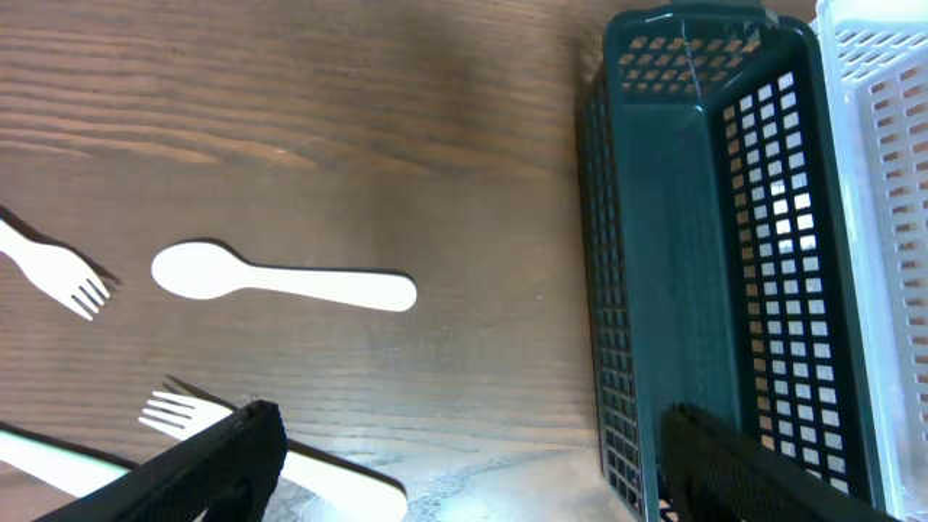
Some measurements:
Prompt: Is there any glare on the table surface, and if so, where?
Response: Yes, there is a bright patch of glare near the bottom of the table.

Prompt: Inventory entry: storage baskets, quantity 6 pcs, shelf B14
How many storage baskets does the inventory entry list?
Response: The entry lists 6 pcs of storage baskets.

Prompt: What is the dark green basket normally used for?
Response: Holding or storing small items

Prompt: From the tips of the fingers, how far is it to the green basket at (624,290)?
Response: about 6.4 inches

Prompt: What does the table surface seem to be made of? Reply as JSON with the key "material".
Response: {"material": "wood"}

